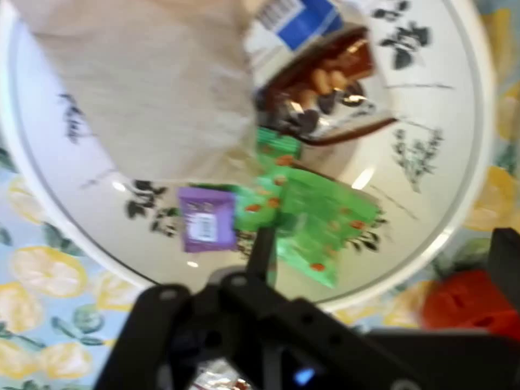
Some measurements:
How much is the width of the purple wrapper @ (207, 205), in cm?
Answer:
Around 4.2 cm across.
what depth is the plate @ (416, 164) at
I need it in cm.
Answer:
About 32.8 cm from the camera.
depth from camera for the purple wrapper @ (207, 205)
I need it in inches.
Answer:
That's 13.2 in.
